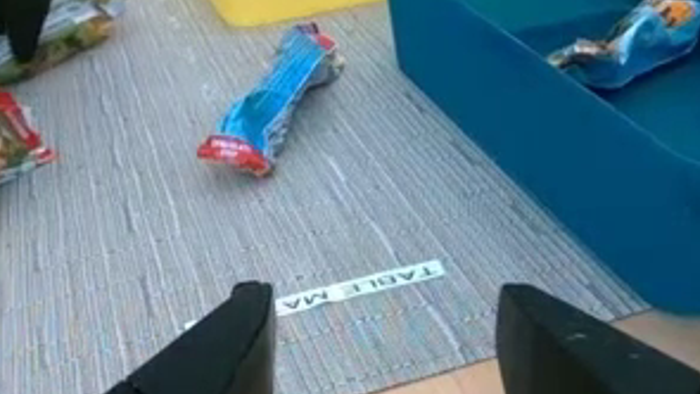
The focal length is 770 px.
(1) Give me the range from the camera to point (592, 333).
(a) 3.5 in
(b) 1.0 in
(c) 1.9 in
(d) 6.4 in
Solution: a
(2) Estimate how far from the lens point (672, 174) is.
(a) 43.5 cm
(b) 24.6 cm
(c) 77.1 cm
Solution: b
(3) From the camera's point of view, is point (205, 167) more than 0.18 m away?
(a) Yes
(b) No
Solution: a
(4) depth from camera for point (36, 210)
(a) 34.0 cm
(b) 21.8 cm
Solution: a
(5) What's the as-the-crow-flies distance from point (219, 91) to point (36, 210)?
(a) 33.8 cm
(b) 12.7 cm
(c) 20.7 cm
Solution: b
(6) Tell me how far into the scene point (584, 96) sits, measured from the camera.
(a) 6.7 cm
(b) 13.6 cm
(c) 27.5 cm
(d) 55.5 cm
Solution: c
